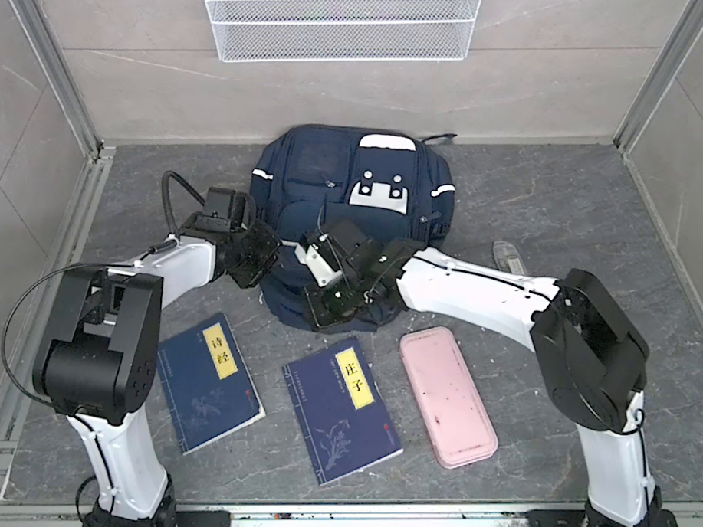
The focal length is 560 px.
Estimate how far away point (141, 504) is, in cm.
62.0
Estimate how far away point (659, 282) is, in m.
1.02
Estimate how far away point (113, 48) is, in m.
1.09
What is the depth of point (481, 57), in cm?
109.4
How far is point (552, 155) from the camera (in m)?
1.22
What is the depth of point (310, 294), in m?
0.81
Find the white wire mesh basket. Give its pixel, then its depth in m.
(347, 16), 0.901 m
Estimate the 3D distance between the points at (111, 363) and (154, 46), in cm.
73.7
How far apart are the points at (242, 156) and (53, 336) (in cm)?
72.1
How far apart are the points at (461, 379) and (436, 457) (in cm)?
12.0
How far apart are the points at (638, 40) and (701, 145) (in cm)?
22.9
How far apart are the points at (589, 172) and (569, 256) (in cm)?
23.5
